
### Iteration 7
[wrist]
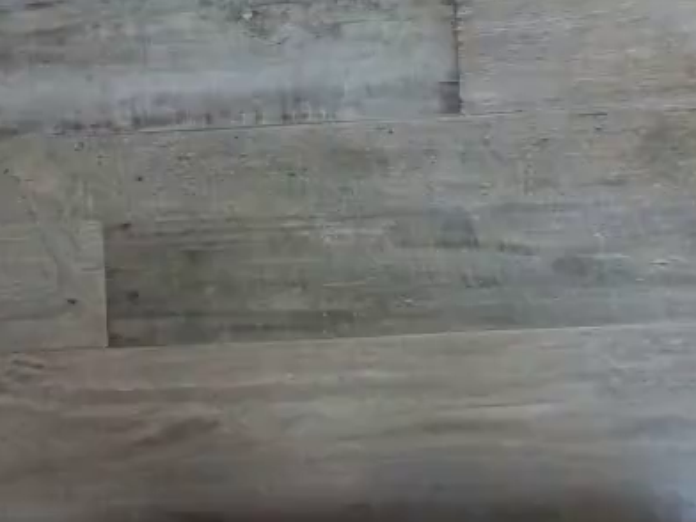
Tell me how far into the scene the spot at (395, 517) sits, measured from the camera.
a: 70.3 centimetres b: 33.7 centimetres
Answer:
a
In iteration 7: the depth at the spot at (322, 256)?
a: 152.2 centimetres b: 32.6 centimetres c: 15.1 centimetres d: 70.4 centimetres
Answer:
d

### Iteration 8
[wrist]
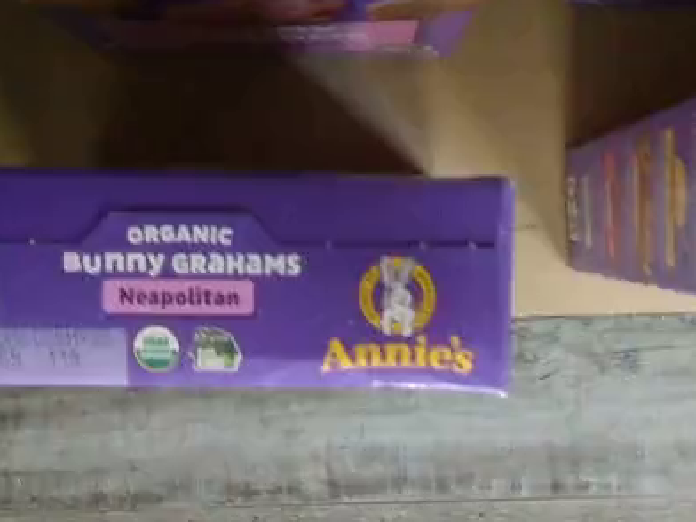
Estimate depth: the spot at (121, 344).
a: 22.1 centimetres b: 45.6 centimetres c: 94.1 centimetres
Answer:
a
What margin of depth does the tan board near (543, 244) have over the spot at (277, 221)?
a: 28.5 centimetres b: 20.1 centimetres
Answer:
b
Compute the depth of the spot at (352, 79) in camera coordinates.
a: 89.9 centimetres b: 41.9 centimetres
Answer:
b

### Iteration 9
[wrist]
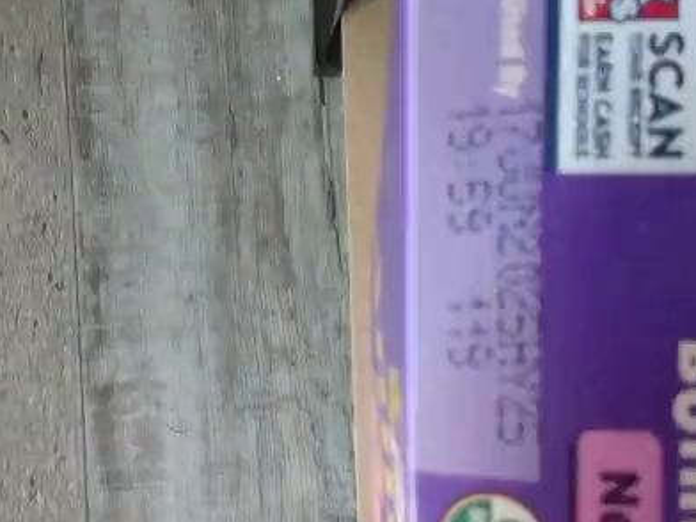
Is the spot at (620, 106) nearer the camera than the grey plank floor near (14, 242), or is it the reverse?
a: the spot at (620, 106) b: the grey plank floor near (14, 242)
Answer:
a
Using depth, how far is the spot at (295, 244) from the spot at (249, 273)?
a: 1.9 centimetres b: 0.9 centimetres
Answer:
a
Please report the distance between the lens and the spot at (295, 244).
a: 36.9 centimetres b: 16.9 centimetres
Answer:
a

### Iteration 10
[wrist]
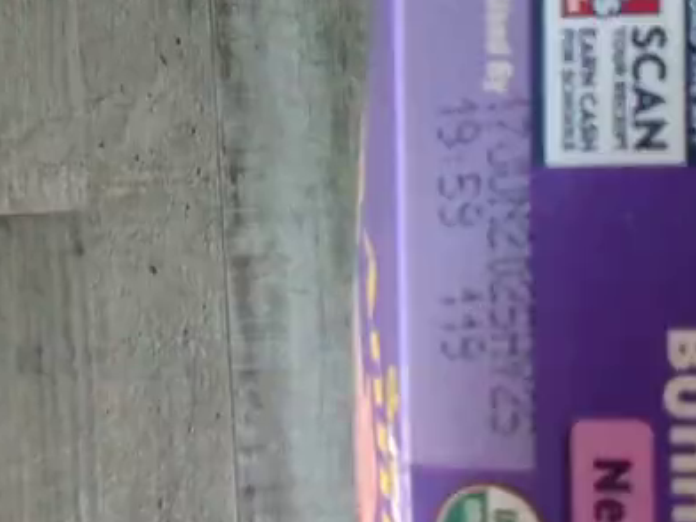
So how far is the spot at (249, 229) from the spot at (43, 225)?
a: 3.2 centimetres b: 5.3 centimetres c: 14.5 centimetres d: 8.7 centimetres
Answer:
d
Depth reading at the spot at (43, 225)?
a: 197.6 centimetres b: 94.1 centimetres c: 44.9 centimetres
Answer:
c
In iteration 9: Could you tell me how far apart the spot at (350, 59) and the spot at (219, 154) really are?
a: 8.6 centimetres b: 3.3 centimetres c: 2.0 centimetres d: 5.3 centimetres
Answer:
a
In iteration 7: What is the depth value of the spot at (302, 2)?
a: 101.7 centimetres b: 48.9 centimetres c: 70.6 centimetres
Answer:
c
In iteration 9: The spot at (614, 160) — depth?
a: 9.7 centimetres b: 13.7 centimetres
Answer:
a
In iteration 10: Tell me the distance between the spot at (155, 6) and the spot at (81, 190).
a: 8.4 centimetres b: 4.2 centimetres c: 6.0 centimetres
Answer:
a
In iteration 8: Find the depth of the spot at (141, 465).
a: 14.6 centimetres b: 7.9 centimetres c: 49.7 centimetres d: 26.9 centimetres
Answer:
c
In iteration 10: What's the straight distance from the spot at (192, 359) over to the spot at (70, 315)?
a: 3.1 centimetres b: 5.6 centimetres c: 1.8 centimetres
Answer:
b
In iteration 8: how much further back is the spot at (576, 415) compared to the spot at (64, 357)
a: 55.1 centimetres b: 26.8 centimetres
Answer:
b
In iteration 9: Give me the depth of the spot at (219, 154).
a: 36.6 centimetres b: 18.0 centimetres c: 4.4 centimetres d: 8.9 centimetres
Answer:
a
